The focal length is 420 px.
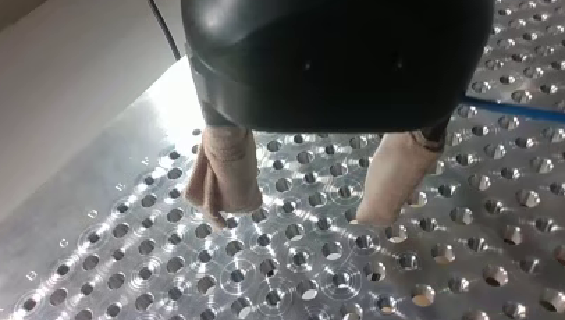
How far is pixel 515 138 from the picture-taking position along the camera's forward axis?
0.650 ft

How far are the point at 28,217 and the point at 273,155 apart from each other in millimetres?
139

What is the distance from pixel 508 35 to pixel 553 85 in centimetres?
4.7

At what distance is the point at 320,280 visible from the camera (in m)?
0.174

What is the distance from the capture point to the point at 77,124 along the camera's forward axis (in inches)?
50.12

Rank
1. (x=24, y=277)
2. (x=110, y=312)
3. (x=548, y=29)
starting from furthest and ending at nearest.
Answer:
1. (x=548, y=29)
2. (x=24, y=277)
3. (x=110, y=312)

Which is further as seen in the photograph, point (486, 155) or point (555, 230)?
point (486, 155)

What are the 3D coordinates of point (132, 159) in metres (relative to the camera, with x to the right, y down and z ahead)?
(-0.087, 0.000, 0.247)

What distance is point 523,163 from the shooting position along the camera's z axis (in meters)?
0.189

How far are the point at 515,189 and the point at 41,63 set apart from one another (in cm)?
171.6

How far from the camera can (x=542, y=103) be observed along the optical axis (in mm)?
208

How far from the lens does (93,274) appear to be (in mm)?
201

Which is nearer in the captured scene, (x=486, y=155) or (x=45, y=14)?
(x=486, y=155)

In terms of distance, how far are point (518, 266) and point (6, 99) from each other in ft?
5.442

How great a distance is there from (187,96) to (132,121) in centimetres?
3.7

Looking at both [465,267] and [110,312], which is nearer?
[465,267]

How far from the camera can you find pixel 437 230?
177 millimetres

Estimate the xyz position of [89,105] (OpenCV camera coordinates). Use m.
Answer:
(-0.593, -0.169, 1.325)

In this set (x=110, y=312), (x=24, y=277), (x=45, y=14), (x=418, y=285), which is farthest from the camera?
(x=45, y=14)

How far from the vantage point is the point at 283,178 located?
21.3 centimetres

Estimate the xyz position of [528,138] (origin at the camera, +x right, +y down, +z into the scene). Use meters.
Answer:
(0.115, -0.010, 0.197)

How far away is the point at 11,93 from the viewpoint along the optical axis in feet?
4.801

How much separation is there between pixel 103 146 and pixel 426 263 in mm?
197
